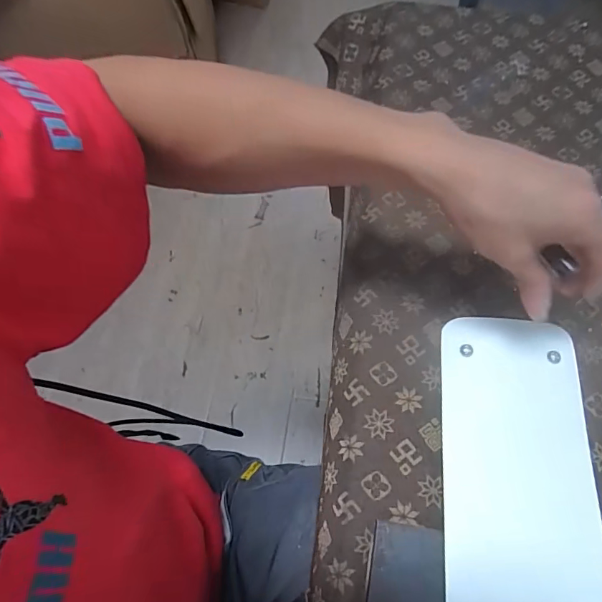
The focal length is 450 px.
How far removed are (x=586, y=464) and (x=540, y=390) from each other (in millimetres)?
69

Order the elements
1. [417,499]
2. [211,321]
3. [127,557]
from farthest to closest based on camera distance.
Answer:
[211,321], [417,499], [127,557]

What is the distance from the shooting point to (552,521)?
0.30 metres

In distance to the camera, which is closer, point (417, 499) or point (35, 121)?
point (35, 121)

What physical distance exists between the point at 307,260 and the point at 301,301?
0.13 metres

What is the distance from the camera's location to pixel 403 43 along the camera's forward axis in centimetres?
56.5

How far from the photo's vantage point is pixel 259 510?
459 millimetres

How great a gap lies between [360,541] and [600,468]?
204 mm

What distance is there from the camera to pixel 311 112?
28.0 cm

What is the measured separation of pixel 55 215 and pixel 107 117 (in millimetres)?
75

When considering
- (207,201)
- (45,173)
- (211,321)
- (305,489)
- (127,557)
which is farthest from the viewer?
(207,201)

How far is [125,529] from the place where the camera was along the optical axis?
28.4 cm

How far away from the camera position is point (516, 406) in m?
0.35

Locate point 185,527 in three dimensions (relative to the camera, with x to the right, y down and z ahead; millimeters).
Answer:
(-93, 190, 369)

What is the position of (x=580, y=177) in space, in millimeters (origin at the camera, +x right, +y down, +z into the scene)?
(175, -76, 265)

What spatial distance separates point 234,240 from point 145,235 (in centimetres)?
104.0

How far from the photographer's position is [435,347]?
1.261 ft

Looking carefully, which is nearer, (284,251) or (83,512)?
(83,512)

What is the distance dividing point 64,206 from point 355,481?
266 mm

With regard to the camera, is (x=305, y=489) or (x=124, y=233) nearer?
(x=124, y=233)

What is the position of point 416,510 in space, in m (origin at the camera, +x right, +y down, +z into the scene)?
(0.092, 0.165, 0.325)

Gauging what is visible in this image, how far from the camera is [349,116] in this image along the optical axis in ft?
0.91

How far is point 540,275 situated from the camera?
0.964 feet
